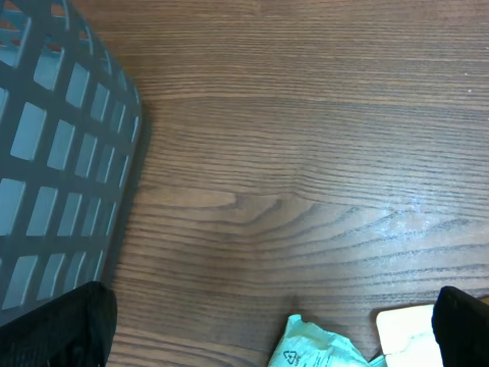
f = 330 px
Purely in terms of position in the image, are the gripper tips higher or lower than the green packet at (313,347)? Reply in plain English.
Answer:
In the image, the gripper tips appear higher than the green packet at (313,347).
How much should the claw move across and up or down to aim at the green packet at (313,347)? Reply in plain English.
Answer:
Pointing the fingers straight at the green packet at (313,347) calls for a shift of 1.2 in right and 5.3 in down.
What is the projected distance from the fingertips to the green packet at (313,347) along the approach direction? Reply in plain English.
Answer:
To be level with the green packet at (313,347), the gripper must still advance 3.5 in.
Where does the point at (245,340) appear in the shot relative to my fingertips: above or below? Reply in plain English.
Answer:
The point at (245,340) appears below the fingertips in the shot.
